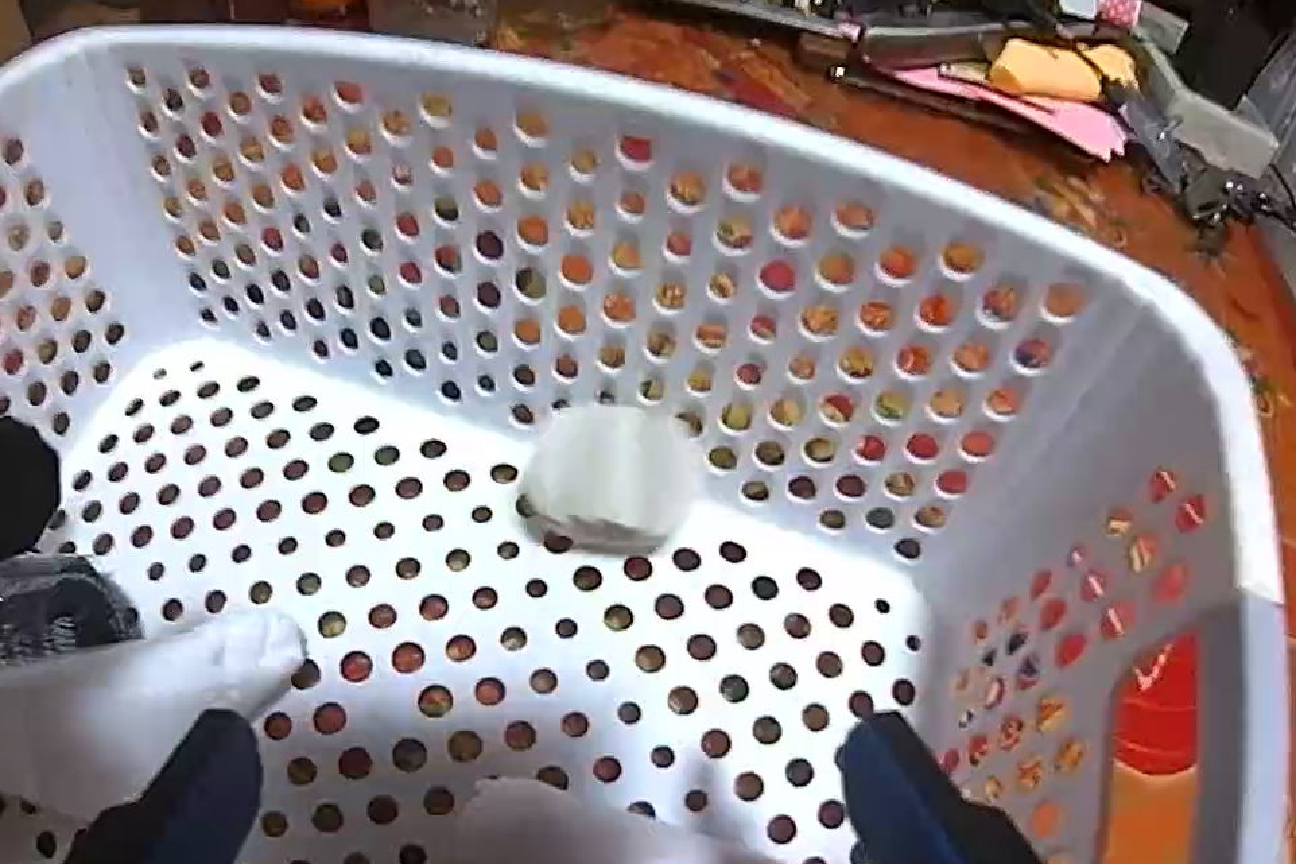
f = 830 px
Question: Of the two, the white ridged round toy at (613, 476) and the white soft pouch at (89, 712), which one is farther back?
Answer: That's the white ridged round toy.

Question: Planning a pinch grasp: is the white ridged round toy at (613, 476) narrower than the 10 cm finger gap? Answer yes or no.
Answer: Yes.

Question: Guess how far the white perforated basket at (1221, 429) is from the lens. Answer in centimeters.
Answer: The camera is 10.9 cm from the white perforated basket at (1221, 429).

